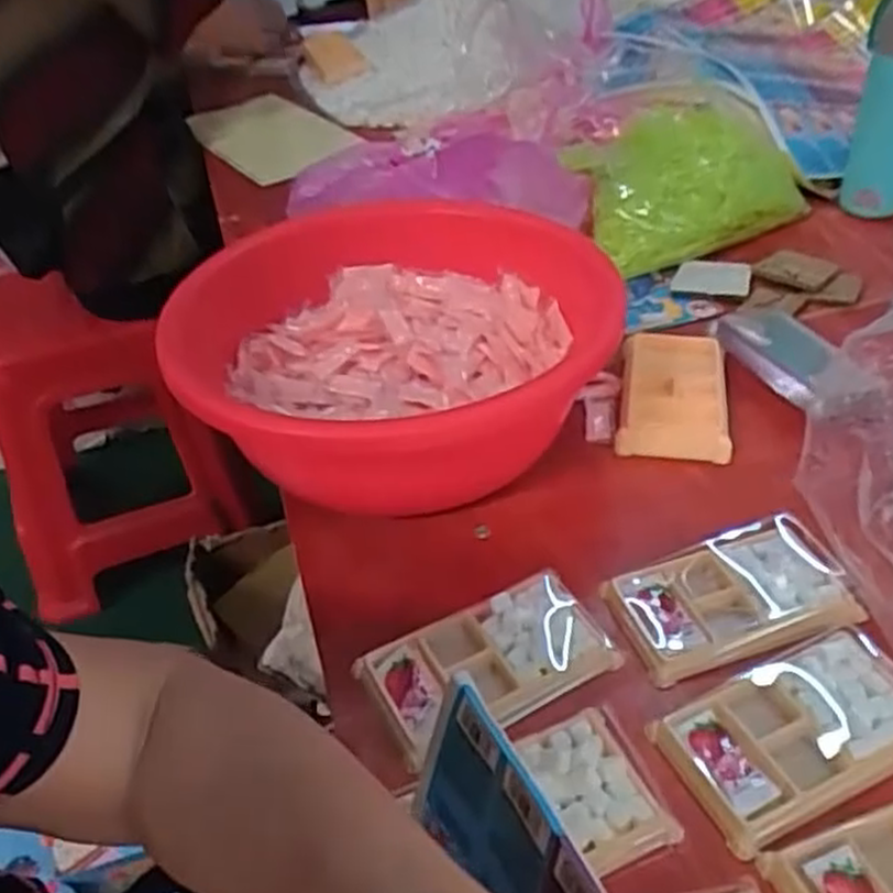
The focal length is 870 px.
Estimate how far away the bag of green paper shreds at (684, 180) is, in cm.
85.4
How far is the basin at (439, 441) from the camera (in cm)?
64.2
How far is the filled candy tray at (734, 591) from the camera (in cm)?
51.8
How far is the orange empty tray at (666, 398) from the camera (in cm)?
67.9
